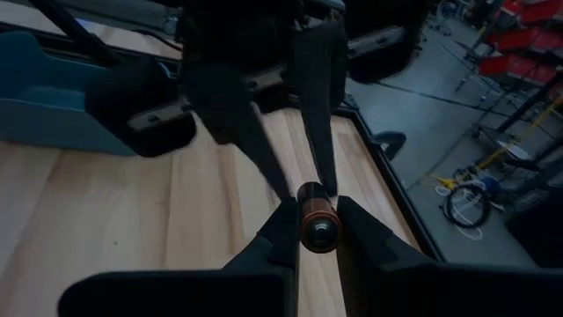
<question>Measure the straight-line distance from point (125, 224) to point (513, 250).
A. 3.81 m
B. 2.42 m</question>
<answer>B</answer>
<question>Quick one: point (513, 250) nearer the lens than point (129, 213)?
A. Yes
B. No</question>
<answer>B</answer>
<question>Compute the depth of point (483, 230) in camera coordinates.
A. 1.97 m
B. 4.15 m</question>
<answer>A</answer>
<question>Looking at this photo, what's the depth of point (498, 47)?
A. 3.54 m
B. 2.13 m</question>
<answer>A</answer>
<question>From point (483, 230), how far is point (498, 47)?
A. 8.67 m
B. 2.78 m
C. 4.91 m</question>
<answer>B</answer>
<question>I want to know how far point (125, 224) is from the camera.
A. 0.33 m
B. 0.58 m</question>
<answer>A</answer>
